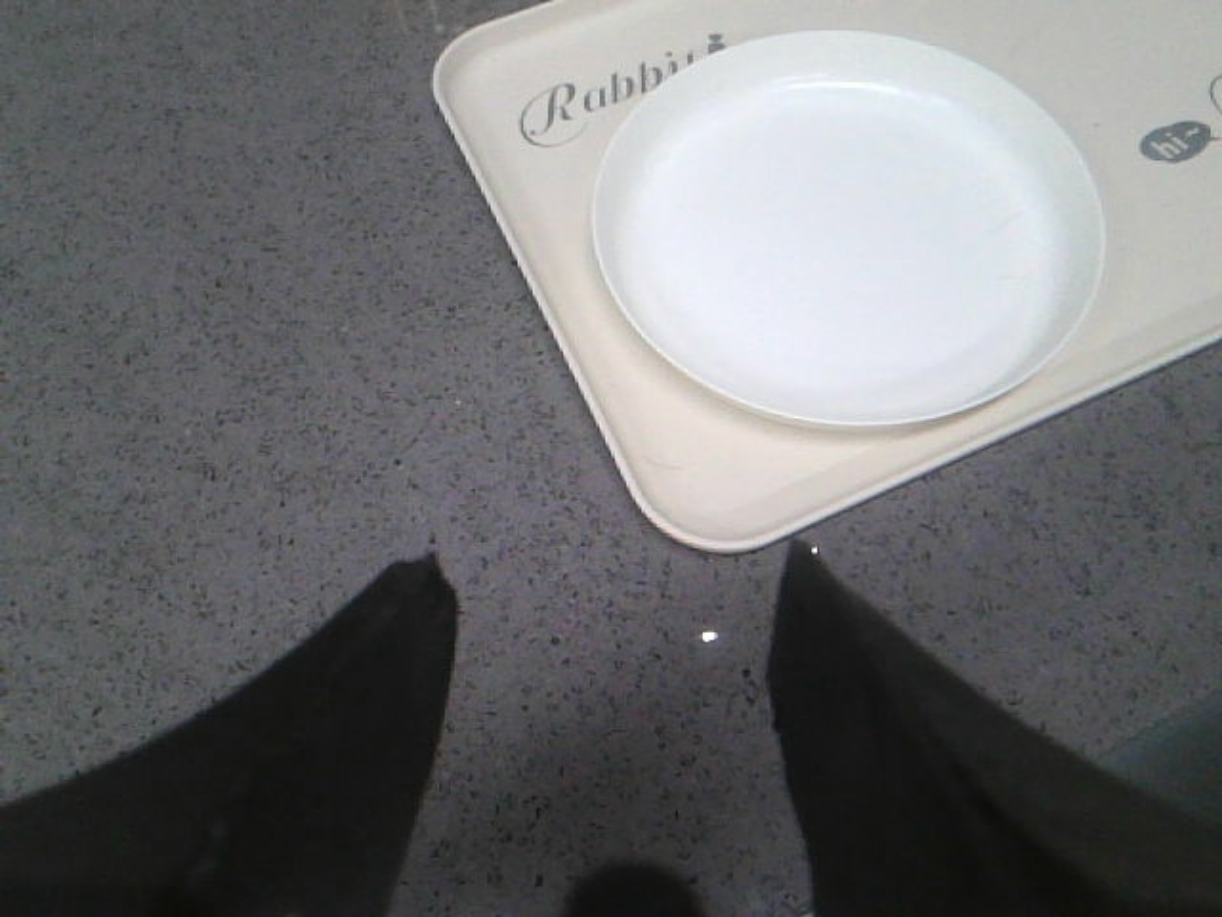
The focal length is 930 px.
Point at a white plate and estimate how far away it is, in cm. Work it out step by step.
Location: (850, 230)
Edges: (592, 229), (1102, 229)
Span in pixels = 1102 - 592 = 510 px
True span: about 18.5 cm
Distance = focal length * true span / span in pixels = 930 * 18.5 / 510 = 33.7 cm
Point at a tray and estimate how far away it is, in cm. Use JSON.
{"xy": [537, 86], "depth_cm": 41.1}
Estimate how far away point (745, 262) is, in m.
0.358
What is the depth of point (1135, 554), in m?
0.297
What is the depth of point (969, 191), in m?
0.367
